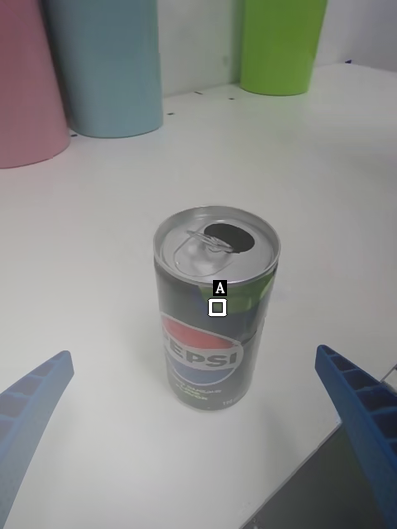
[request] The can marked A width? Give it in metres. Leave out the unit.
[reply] 0.048
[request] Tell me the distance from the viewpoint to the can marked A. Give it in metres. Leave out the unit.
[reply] 0.123
